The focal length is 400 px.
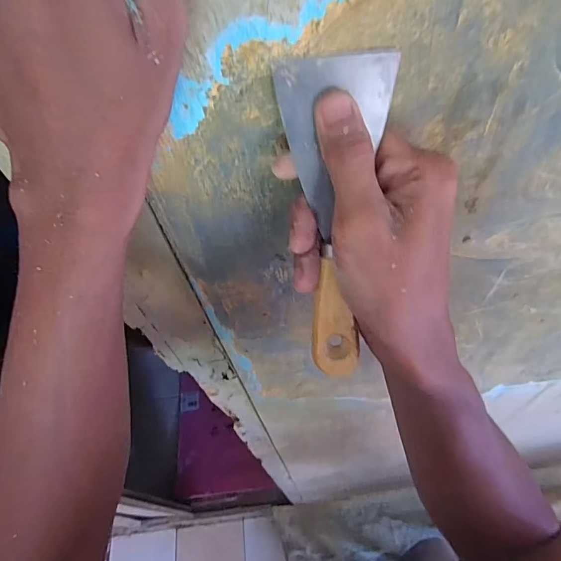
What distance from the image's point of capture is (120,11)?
4.99 inches

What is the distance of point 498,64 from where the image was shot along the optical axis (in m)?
0.193

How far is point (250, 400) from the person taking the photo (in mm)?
531

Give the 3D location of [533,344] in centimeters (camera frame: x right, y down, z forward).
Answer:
(30.9, 7.8, 48.6)

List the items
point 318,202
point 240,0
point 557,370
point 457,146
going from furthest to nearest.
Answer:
point 557,370, point 457,146, point 318,202, point 240,0

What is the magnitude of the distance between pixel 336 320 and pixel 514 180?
152mm

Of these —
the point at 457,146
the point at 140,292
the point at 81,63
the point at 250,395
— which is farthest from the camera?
the point at 250,395

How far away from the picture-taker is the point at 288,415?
24.53 inches

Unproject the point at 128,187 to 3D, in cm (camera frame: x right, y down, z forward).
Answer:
(-6.6, -4.1, 17.4)

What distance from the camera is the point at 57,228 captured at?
0.171 m

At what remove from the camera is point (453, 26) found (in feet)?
0.578

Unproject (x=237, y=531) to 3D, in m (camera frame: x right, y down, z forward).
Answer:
(-0.180, 1.062, 1.684)

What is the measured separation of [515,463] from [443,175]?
0.776 feet

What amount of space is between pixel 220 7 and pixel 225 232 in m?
0.133

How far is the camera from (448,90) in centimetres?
20.1

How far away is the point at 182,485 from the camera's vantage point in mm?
1825

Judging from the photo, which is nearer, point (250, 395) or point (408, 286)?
point (408, 286)

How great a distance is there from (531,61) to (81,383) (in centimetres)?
27.5

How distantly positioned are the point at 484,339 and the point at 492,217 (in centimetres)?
22.7

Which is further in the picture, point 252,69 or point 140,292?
point 140,292

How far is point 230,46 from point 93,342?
0.500 ft

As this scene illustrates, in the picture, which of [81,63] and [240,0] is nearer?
[81,63]

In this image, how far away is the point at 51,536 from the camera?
0.752 feet
